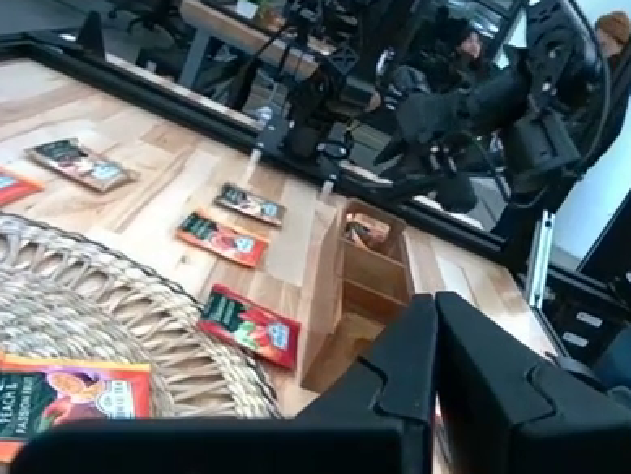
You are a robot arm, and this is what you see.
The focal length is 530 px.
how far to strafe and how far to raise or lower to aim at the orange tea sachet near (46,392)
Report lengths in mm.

left by 179 millimetres, then down by 108 millimetres

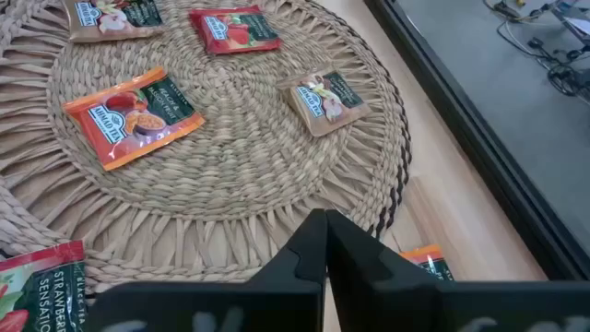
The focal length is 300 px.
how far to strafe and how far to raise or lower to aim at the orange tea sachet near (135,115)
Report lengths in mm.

left by 127 millimetres, then up by 14 millimetres

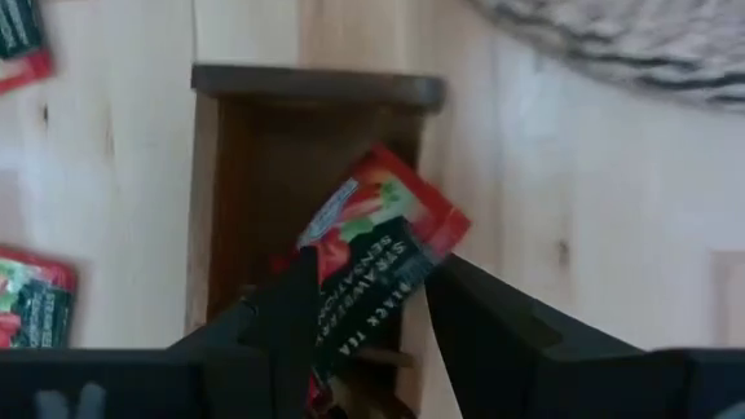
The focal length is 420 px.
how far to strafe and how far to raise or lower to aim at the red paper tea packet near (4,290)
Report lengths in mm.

left by 163 millimetres, then down by 57 millimetres

